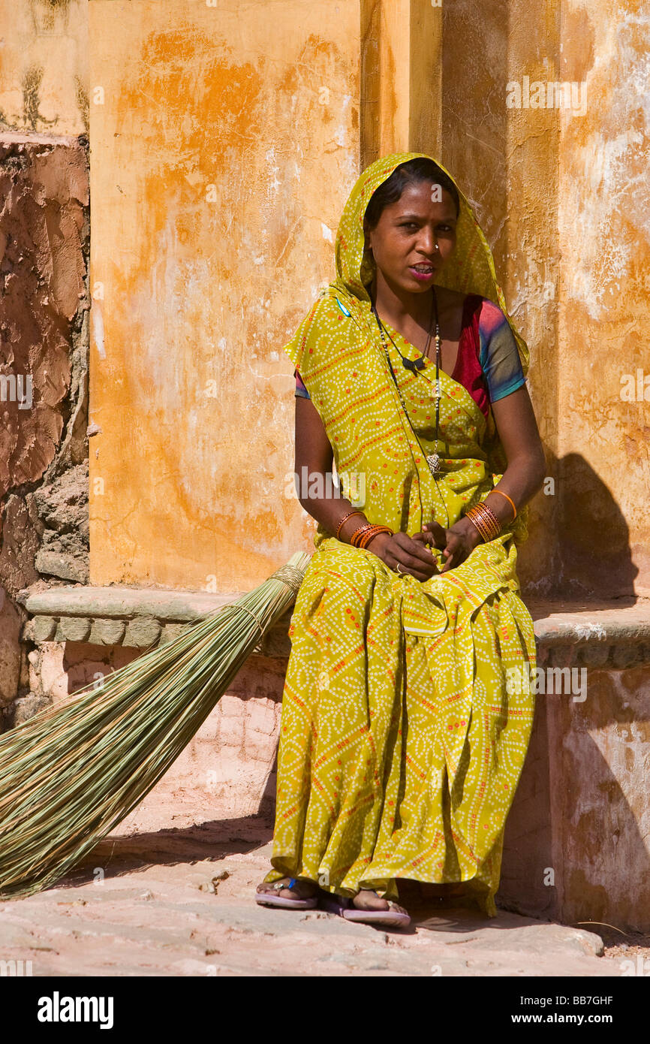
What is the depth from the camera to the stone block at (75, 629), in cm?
394.3
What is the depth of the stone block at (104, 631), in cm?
388.3
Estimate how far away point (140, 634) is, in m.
3.84
